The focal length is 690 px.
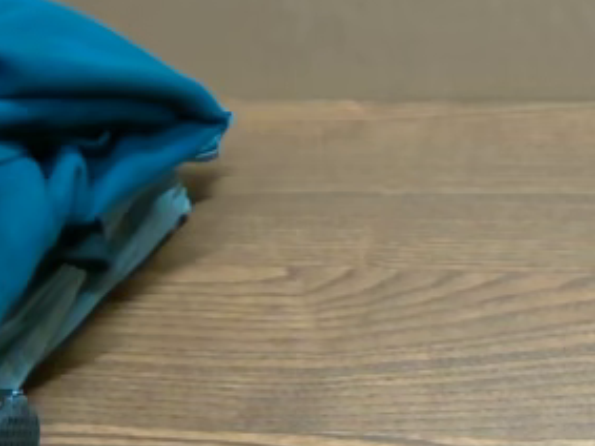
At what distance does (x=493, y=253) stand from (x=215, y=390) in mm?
184

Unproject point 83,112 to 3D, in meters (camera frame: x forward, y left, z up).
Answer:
(0.309, 0.093, 0.049)

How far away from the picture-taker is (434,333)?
355 millimetres

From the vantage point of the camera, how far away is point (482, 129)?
552mm

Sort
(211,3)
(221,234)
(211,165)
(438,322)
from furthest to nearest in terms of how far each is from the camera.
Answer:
1. (211,3)
2. (211,165)
3. (221,234)
4. (438,322)

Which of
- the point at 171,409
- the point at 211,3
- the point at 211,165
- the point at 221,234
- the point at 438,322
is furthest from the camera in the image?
the point at 211,3

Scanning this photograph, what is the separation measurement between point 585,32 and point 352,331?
1.190 feet

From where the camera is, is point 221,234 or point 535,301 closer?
point 535,301

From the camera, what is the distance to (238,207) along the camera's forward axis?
0.478 meters

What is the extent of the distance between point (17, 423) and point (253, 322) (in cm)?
28.2

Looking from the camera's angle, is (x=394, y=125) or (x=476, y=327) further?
(x=394, y=125)

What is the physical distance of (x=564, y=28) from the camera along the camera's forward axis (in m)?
0.555

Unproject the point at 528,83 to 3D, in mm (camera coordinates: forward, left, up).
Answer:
(586, -207, 125)

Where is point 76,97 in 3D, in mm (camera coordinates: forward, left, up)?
(305, 95, 55)

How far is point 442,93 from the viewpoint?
603 mm

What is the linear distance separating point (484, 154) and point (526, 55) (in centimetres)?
12.2

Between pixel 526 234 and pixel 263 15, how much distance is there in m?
0.306

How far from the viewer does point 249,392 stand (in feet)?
1.095

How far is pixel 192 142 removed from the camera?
0.367 metres

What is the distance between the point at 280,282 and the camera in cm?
40.3

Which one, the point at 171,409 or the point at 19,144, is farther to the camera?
the point at 171,409

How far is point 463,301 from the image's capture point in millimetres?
373

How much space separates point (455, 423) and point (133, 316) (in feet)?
0.606
